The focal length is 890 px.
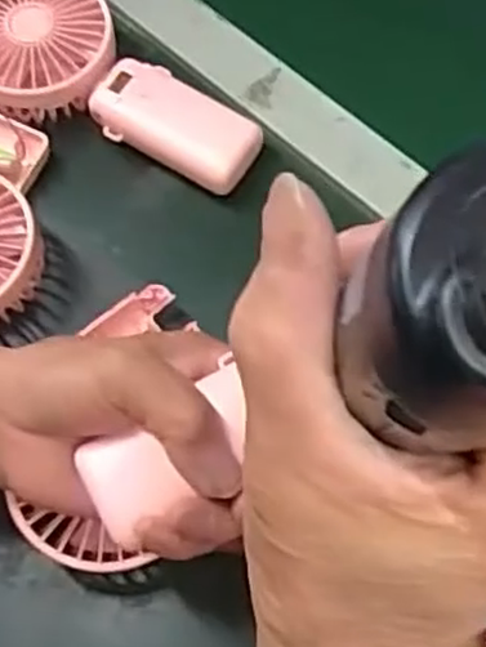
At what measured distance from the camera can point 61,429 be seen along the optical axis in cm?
34.6

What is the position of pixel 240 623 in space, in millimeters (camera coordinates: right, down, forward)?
(-1, 135, 409)

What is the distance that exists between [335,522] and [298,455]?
1.6 cm

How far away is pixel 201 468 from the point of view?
327 millimetres

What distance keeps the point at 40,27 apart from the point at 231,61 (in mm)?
111

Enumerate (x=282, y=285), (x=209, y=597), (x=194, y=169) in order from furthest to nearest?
(x=194, y=169), (x=209, y=597), (x=282, y=285)

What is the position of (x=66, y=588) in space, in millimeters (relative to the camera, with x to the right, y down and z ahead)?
(-81, 122, 420)

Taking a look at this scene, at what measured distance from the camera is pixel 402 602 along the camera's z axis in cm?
17.9

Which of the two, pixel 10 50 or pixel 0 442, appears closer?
pixel 0 442

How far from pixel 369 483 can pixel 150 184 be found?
0.36 m

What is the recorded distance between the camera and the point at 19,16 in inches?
19.15

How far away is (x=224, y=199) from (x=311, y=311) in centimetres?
34.7

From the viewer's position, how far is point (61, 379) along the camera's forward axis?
333mm

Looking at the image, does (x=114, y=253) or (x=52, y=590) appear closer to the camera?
(x=52, y=590)

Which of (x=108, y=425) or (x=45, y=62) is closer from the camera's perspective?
(x=108, y=425)

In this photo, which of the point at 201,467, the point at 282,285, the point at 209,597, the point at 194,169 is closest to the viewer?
the point at 282,285

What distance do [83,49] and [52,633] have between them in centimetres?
30.7

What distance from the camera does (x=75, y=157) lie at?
50.9 centimetres

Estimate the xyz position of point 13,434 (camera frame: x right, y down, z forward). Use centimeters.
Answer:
(-8.8, 4.3, 34.9)

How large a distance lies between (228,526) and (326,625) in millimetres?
148

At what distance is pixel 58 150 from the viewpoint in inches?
20.29

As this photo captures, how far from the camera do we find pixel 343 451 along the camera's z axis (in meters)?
0.16

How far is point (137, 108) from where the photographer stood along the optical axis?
48.8 cm
